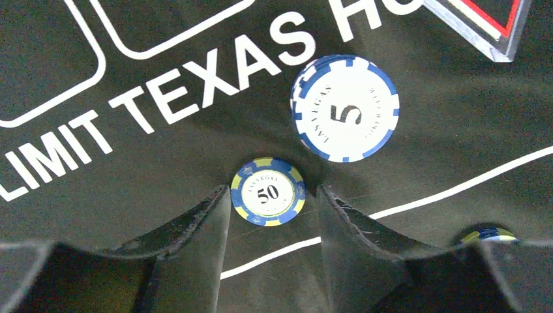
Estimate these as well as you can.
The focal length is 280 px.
**Question:** Sweeping a ruler's edge bottom-to-top across the picture, which object does it meet first, the yellow-and-blue striped poker chip located at (267, 187) or the blue-and-white chip located at (344, 104)?
**Answer:** the yellow-and-blue striped poker chip

**Question:** If rows were numbered upward starting from the bottom edge, which of the blue-and-white chip located at (344, 104) or the yellow-and-blue striped poker chip located at (267, 187) would be in a higher-numbered row?
**Answer:** the blue-and-white chip

